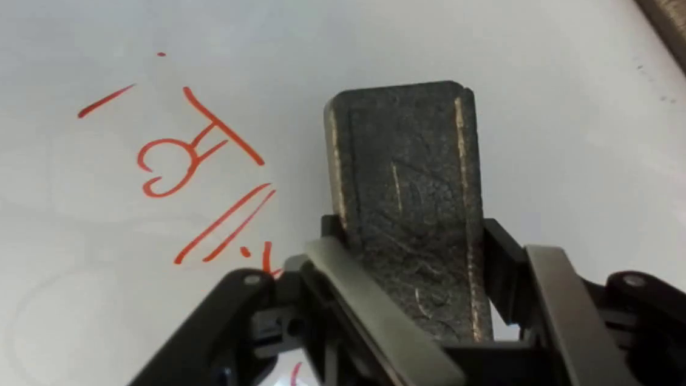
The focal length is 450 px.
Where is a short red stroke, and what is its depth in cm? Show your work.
Position in the image: (101, 101)
Edge pixels: (78, 116), (131, 84)
Span in pixels = sqrt((131 - 78)^2 + (116 - 84)^2) = 62 px
Physical span ≈ 2.7 cm
Depth = focal length * physical span / span in pixels = 450 * 2.7 / 62 = 19.6 cm
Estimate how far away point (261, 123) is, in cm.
22.2
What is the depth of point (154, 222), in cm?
20.2
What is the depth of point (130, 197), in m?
0.201
